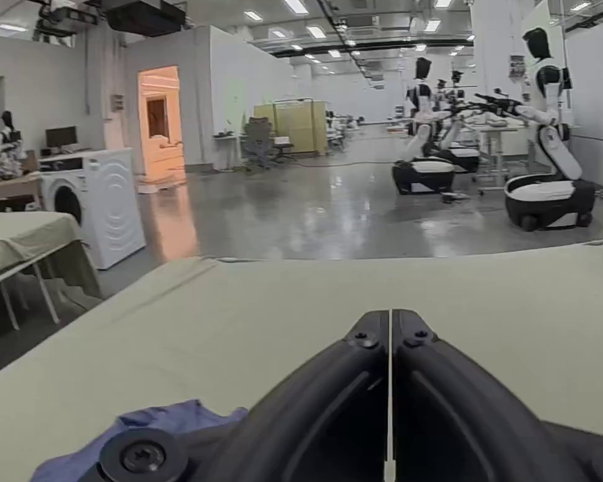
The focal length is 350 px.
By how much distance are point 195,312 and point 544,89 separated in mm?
2488

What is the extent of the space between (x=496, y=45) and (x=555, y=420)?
6.08 meters

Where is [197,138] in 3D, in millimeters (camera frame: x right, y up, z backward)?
(-2200, 1990, -6992)

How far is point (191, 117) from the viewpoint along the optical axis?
6876 mm

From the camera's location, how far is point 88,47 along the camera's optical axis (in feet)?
20.25

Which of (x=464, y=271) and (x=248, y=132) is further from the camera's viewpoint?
(x=248, y=132)

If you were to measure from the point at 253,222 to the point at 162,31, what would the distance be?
213.62 inches

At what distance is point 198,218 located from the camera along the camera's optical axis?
3994mm

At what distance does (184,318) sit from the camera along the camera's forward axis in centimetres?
92.0

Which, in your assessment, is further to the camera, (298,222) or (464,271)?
(298,222)

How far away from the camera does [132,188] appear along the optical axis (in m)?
2.77

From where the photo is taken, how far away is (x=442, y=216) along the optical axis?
3.00m

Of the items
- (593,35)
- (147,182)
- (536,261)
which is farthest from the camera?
(147,182)

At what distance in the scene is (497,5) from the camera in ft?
14.07

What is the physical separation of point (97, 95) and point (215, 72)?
8.831ft

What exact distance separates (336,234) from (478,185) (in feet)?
6.65

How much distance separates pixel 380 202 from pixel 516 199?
1.72m

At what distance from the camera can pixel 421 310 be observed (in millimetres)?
823

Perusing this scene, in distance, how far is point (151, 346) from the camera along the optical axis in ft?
2.61

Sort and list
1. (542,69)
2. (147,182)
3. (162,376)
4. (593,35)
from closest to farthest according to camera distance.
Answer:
(162,376) → (542,69) → (593,35) → (147,182)

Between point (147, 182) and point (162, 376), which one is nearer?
point (162, 376)

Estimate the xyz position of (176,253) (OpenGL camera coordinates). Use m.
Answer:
(-1.067, -0.136, -2.959)

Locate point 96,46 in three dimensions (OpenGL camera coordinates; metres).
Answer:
(-4.696, 3.747, -6.157)
